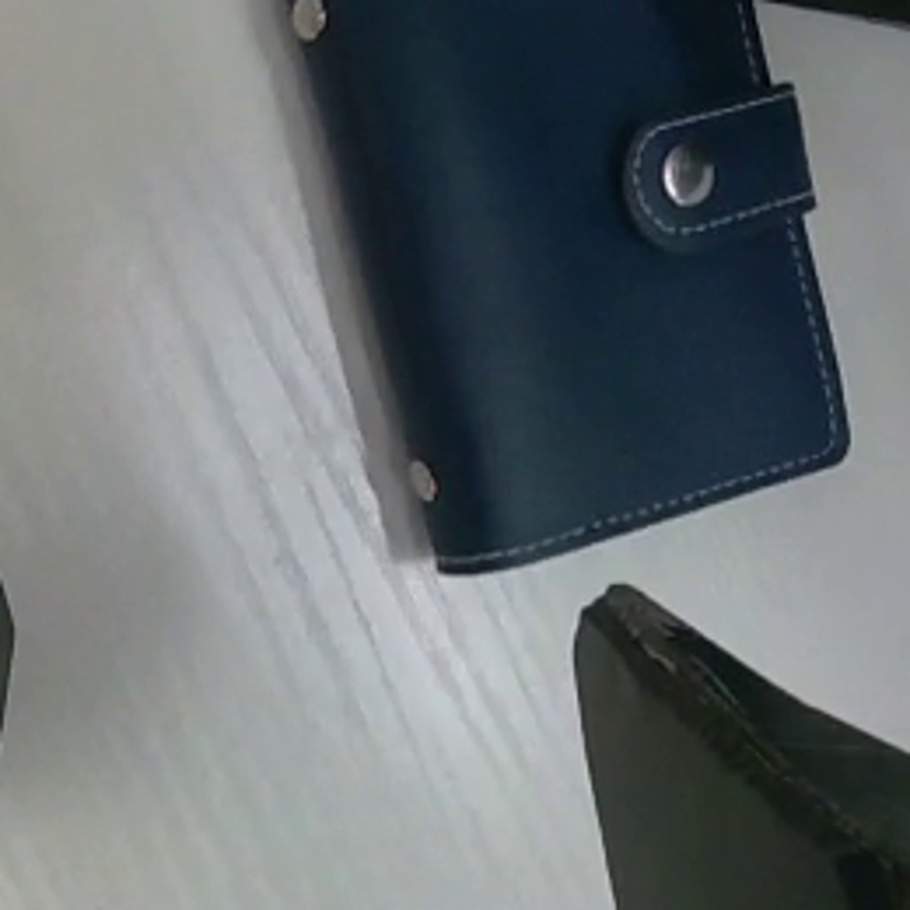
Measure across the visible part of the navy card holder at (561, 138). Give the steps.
Real span ~ 7.5 cm
Edges: (358, 248), (798, 135)
Apparent span = sqrt((798 - 358)**2 + (248 - 135)**2) = 454 px
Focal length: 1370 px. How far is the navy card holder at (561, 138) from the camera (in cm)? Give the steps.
Distance from the camera = focal length * real span / apparent span = 1370 * 7.5 / 454 = 22.6 cm
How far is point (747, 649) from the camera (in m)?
0.241
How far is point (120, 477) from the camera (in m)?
0.207
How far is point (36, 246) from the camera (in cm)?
20.3
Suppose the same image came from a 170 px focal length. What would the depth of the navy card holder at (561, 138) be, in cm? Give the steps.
Distance from the camera = focal length * real span / apparent span = 170 * 7.5 / 454 = 2.8 cm
